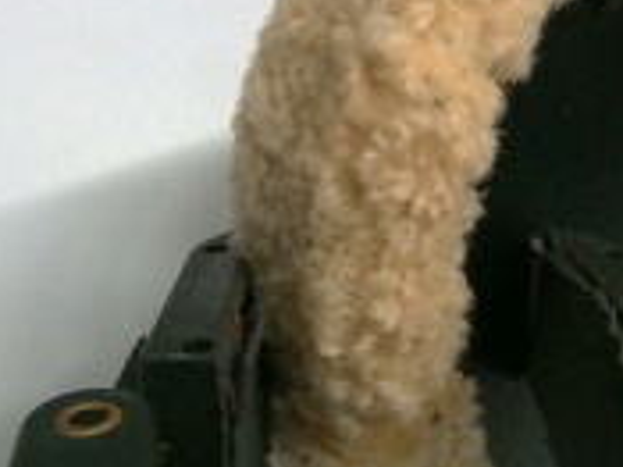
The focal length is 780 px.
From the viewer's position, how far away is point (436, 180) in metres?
0.078

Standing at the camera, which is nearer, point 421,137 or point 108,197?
point 421,137

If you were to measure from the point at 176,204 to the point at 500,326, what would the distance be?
4.10 inches

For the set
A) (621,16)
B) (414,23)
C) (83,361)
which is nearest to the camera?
(414,23)

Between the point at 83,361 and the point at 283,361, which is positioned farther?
the point at 83,361

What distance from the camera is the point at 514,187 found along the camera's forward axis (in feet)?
0.319

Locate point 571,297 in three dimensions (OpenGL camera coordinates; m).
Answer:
(0.030, -0.008, -0.089)

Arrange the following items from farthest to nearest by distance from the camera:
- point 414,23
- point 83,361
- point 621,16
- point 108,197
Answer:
point 108,197
point 83,361
point 621,16
point 414,23

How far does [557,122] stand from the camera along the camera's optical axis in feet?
0.327

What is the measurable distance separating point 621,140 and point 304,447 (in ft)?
0.214

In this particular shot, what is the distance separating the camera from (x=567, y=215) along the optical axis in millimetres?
108

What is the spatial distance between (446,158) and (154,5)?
6.92 inches

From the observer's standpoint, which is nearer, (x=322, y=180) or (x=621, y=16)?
(x=322, y=180)

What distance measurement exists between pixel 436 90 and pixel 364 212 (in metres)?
0.014

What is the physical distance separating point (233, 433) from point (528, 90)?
54mm

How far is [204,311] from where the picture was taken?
8.1 centimetres

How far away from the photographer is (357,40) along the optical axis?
0.077 meters

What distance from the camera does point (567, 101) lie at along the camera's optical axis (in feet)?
0.328

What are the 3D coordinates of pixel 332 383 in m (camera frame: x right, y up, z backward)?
(0.002, -0.016, -0.084)

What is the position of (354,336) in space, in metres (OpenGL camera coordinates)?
(0.005, -0.011, -0.082)

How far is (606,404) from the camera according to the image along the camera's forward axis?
0.259ft

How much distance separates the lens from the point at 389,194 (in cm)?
7.8
